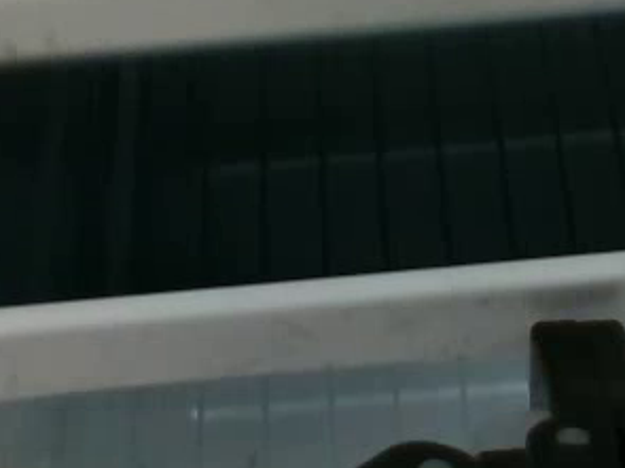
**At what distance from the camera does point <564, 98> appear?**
about 53.3 centimeters

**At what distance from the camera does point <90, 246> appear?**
about 49.7 centimeters

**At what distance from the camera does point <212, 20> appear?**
about 20.5 centimeters

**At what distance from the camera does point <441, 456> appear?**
about 14.4 centimeters

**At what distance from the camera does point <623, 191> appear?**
about 50.7 centimeters

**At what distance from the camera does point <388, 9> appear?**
about 20.3 centimeters

